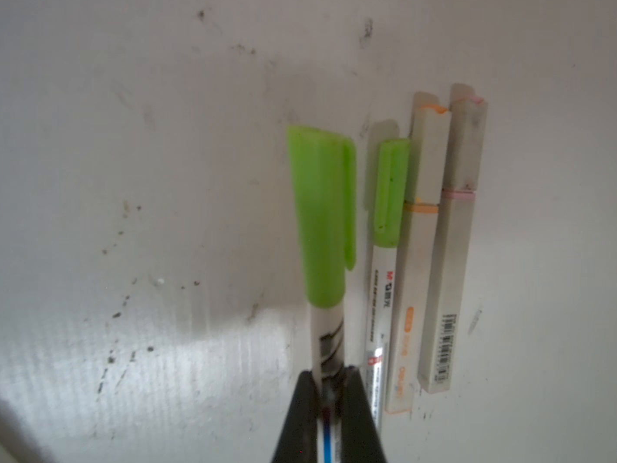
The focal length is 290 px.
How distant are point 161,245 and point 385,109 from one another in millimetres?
98

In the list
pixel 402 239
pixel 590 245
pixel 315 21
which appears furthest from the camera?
pixel 590 245

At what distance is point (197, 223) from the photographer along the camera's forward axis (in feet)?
0.352

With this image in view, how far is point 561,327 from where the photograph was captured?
0.573ft

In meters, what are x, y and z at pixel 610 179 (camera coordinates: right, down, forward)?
(0.180, -0.029, 0.161)

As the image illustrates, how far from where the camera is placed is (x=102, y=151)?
95mm

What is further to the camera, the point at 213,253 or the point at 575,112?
the point at 575,112

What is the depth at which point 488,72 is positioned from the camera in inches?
4.95

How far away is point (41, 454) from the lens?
0.109 meters

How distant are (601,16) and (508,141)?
0.082 m

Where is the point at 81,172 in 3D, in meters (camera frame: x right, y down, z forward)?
(-0.070, -0.017, 0.095)

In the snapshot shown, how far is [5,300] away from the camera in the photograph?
0.097 meters

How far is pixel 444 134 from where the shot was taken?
0.119m

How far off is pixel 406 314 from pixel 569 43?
15.0 centimetres

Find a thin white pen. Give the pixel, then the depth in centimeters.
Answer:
(325,342), 8.3 centimeters

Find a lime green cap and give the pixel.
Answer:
(321, 214)

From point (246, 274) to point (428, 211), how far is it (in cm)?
8.0

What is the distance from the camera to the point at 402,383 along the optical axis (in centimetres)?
13.8

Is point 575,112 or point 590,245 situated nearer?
point 575,112
